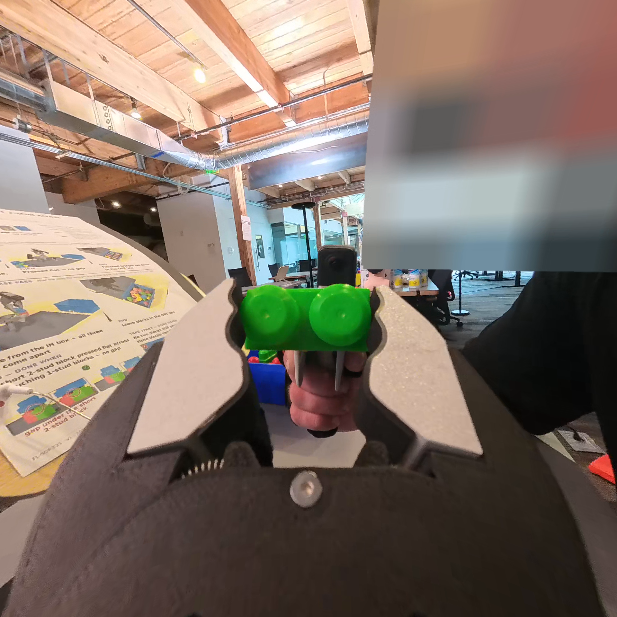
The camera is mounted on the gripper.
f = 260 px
The spot at pixel (11, 380) appears at a camera distance of 0.2 m.
In the comparison between the spot at pixel (282, 111) and the two-stud block at (305, 317), the closer to the camera is the two-stud block at (305, 317).
Along the camera's viewing axis, the spot at pixel (361, 89) is 3.6 m out.
